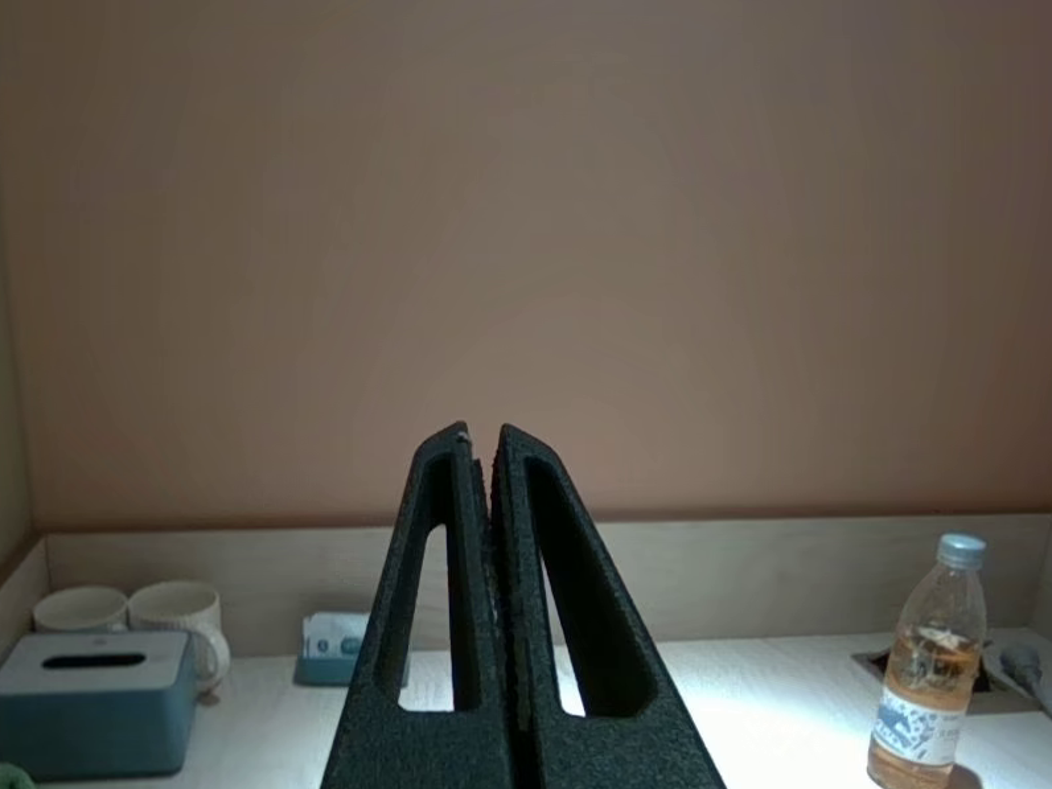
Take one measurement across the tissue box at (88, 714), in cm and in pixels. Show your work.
Actual size ≈ 12.6 cm
Opposite edges: (87, 635), (90, 778)
Apparent size = √((90 - 87)² + (778 - 635)²) = 143 px
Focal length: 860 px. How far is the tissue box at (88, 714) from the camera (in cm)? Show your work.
Distance = focal length · actual size / apparent size = 860 · 12.6 / 143 = 75.8 cm
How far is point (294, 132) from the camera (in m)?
0.808
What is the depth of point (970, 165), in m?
0.908
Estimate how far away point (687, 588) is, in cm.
99.4
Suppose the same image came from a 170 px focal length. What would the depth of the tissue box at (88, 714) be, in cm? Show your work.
Distance = focal length · actual size / apparent size = 170 · 12.6 / 143 = 15.0 cm
